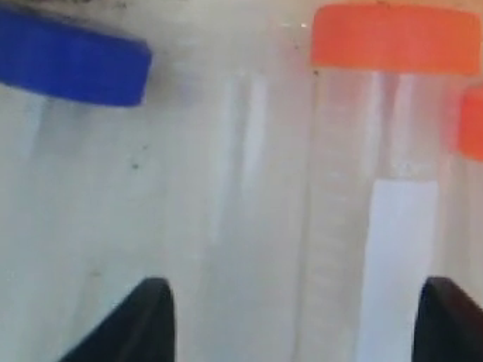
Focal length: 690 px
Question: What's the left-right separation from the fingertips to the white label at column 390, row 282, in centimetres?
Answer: right: 2.1

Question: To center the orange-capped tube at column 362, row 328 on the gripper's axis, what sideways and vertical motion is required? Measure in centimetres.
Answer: right: 1.5 / down: 2.5

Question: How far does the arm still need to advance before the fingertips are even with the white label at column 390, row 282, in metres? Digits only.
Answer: 0.037

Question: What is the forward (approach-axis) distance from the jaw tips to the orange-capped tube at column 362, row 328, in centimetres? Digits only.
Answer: 3.4

